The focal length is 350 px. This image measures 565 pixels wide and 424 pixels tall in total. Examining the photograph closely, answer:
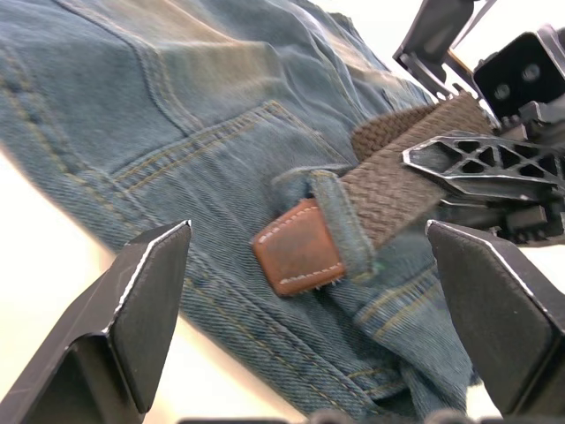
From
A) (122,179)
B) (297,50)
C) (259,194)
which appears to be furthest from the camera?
(297,50)

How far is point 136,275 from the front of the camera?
0.066m

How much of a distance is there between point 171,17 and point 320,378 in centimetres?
23.1

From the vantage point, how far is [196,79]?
190 mm

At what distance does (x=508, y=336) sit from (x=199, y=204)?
0.346ft

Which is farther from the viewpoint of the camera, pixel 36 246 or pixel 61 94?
pixel 61 94

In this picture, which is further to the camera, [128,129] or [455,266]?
[128,129]

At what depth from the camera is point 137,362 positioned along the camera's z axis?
0.065 m

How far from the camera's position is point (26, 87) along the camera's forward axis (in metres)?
0.119

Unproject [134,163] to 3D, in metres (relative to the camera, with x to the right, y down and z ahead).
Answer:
(-0.055, -0.018, 0.130)

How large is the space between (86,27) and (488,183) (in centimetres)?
19.0

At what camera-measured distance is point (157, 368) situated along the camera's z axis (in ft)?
0.245

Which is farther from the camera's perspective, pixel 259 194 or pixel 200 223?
pixel 259 194

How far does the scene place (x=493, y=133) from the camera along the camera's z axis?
168mm

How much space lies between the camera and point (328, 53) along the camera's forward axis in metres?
0.315

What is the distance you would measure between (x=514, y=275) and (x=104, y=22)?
203 millimetres

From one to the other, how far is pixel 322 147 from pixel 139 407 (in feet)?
0.607

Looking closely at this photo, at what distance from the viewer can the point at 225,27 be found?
0.858 feet

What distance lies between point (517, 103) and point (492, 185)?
83 millimetres

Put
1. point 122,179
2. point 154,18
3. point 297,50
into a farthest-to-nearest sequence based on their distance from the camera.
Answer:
point 297,50
point 154,18
point 122,179

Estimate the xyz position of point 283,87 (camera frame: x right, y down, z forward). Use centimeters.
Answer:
(0.1, -8.8, 24.8)

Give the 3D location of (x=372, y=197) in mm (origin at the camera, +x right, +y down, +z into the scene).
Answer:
(35, -6, 136)

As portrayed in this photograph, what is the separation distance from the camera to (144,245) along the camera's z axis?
76 mm
